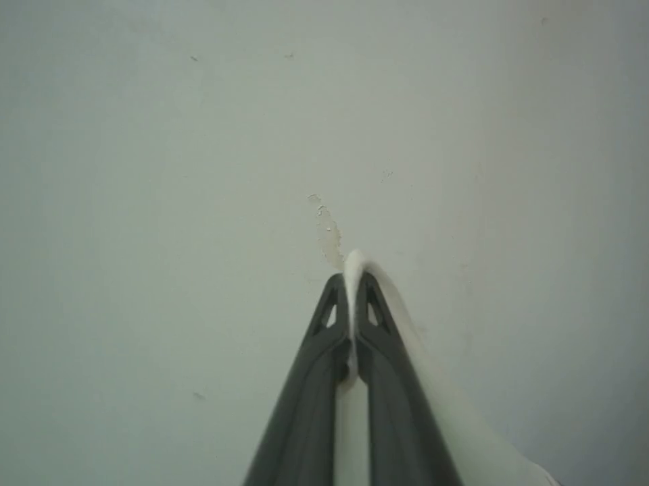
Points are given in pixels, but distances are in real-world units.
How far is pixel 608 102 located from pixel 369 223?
35.6cm

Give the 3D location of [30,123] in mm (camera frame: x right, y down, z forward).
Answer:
(-279, -114, 335)

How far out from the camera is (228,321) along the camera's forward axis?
1.063 feet

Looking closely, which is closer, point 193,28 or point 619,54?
point 193,28

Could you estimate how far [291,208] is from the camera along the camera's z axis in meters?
0.33

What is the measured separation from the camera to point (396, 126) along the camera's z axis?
342mm

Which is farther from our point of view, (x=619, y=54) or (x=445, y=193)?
(x=619, y=54)

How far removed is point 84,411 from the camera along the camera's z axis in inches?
12.77

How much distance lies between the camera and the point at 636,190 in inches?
14.48

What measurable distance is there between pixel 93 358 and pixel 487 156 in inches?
16.82

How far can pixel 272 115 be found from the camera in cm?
34.1

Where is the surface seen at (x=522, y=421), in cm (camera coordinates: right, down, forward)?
(21.8, 19.9, 35.1)

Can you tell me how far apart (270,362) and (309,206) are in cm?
15.3

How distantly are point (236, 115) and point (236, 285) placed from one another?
0.548 ft

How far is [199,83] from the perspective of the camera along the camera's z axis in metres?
0.34

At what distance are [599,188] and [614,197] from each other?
0.03 meters

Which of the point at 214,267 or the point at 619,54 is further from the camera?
the point at 619,54

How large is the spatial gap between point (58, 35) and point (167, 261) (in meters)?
0.25

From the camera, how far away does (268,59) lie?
1.125 ft

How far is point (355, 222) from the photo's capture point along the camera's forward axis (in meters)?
0.33

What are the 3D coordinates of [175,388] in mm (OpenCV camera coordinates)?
(-135, 133, 324)
